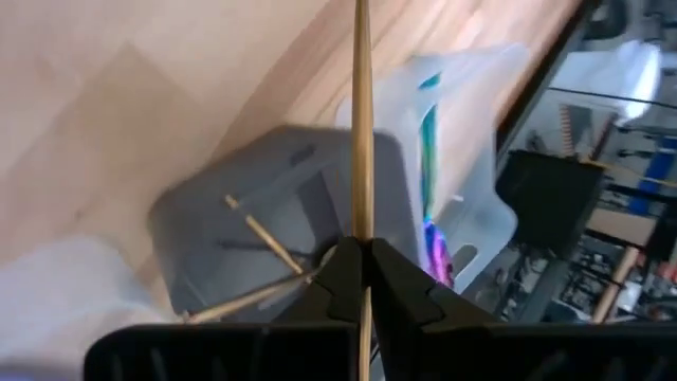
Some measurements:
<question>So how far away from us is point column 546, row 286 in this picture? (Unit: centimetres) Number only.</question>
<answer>228</answer>
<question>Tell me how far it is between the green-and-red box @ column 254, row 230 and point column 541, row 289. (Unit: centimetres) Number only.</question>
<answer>Can't see any green-and-red box</answer>
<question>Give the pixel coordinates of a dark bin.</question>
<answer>column 266, row 238</answer>
